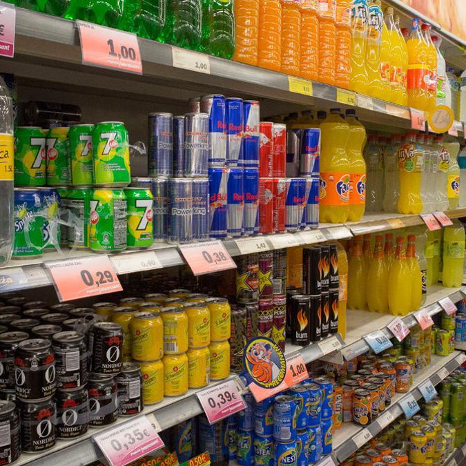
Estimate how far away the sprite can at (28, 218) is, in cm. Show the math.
Opposite edges: (30, 188), (28, 257)
Physical size: about 16.5 cm
Size in pixels = sqrt((30 - 28)^2 + (257 - 188)^2) = 69 px
Focal length: about 530 px
Depth = focal length * physical size / size in pixels = 530 * 16.5 / 69 = 126.7 cm
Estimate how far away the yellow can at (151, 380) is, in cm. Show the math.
Opposite edges: (149, 362), (154, 404)
Physical size: about 11.9 cm
Size in pixels = sqrt((154 - 149)^2 + (404 - 362)^2) = 42 px
Depth = focal length * physical size / size in pixels = 530 * 11.9 / 42 = 150.2 cm
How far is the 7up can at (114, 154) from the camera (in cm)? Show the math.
Opposite edges: (111, 121), (112, 187)
Physical size: about 16.8 cm
Size in pixels = sqrt((112 - 111)^2 + (187 - 121)^2) = 66 px
Depth = focal length * physical size / size in pixels = 530 * 16.8 / 66 = 134.9 cm
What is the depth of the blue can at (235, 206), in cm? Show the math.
Opposite edges: (235, 167), (235, 237)
Physical size: about 21.8 cm
Size in pixels = 237 - 167 = 70 px
Depth = focal length * physical size / size in pixels = 530 * 21.8 / 70 = 165.1 cm
